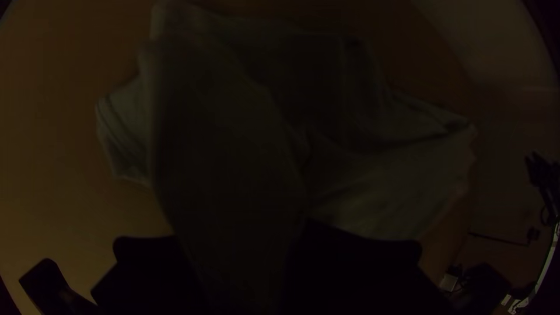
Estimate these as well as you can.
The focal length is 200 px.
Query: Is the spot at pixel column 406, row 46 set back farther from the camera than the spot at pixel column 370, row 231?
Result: yes
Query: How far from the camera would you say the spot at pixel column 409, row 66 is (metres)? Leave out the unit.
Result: 0.189
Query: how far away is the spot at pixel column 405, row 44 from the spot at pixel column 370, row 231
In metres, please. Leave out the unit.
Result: 0.251
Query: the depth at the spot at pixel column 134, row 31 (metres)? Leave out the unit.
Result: 0.092
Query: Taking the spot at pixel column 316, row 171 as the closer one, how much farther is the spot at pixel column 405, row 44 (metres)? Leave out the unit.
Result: 0.081
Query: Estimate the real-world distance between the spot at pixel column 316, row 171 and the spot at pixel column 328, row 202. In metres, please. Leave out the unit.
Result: 0.021
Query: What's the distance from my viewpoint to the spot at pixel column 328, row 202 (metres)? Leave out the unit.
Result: 0.115
